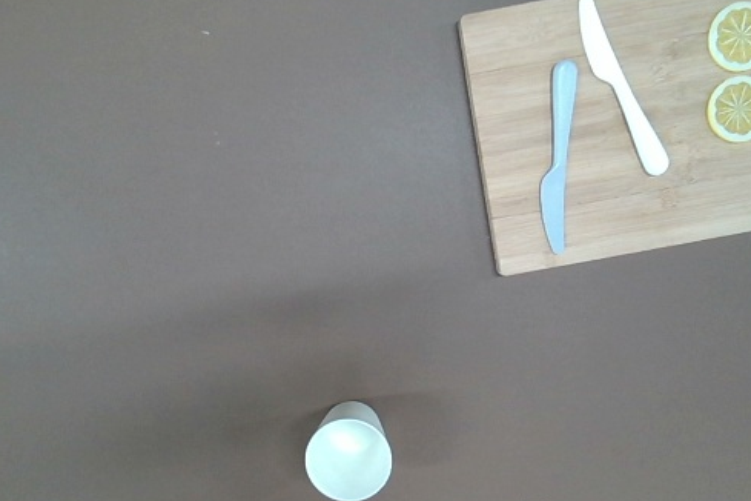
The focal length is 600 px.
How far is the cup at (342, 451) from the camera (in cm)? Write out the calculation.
True size ≈ 7.4 cm
Endpoints: (306, 451), (390, 451)
Size in pixels = 390 − 306 = 84 px
Depth = focal length × true size ÷ size in pixels = 600 × 7.4 ÷ 84 = 52.9 cm
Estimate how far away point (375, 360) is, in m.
0.589
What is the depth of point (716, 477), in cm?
61.2
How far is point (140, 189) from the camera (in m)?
0.561
